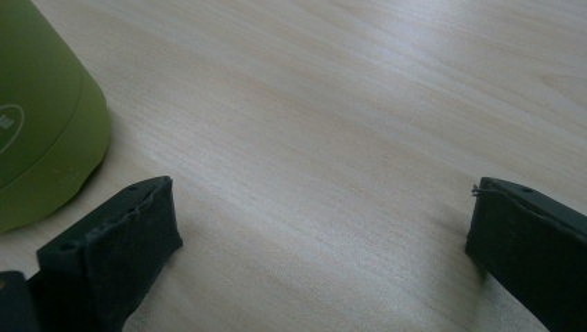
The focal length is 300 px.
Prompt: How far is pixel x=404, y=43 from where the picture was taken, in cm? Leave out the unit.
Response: 13.8

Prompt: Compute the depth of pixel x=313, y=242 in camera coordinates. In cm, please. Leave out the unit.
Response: 9.7

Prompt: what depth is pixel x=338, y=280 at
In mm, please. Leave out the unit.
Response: 92

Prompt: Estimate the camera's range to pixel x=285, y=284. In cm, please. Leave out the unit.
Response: 9.2

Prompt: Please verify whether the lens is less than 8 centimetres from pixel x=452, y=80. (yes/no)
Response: No.

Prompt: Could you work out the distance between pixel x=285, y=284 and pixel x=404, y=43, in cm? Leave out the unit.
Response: 11.7

